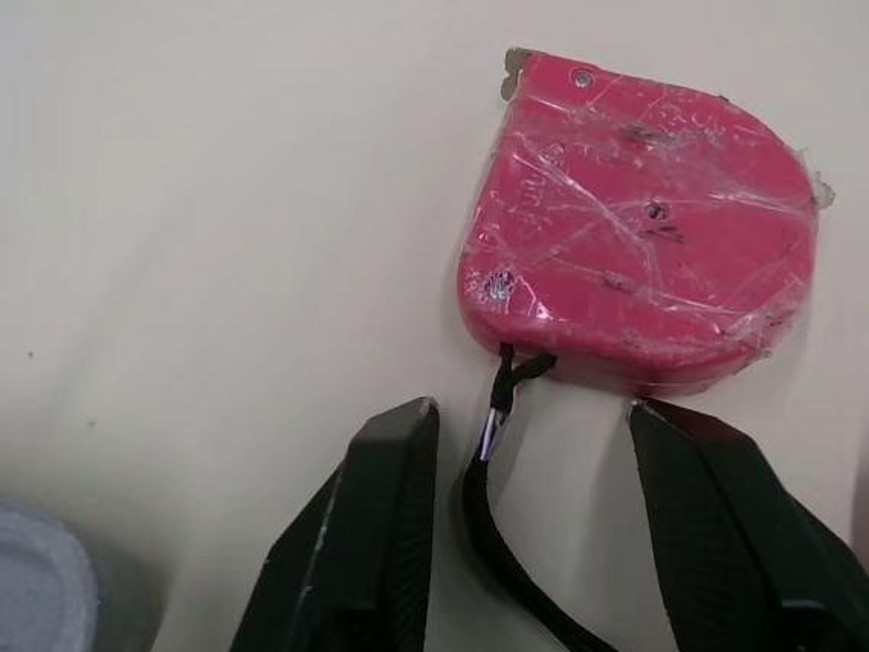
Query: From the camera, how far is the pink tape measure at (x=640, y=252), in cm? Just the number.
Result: 10.1
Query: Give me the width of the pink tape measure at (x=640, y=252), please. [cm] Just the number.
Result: 5.9
